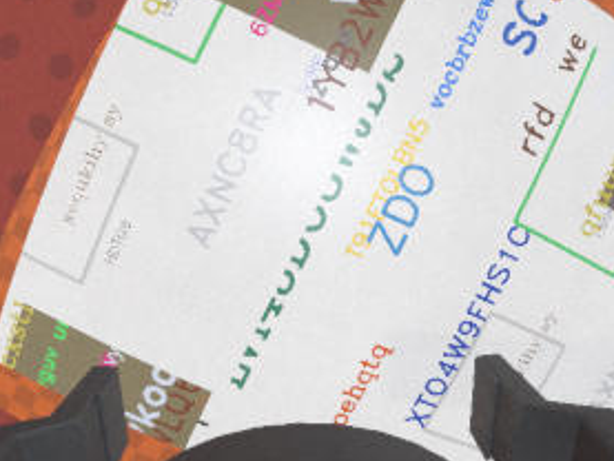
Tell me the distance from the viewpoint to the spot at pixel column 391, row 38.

about 18.5 cm

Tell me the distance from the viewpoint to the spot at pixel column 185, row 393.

about 20.4 cm

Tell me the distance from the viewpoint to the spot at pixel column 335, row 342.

about 20.4 cm

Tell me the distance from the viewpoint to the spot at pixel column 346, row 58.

about 18.5 cm

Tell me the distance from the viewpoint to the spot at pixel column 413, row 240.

about 19.8 cm

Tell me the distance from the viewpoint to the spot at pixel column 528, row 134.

about 19.4 cm

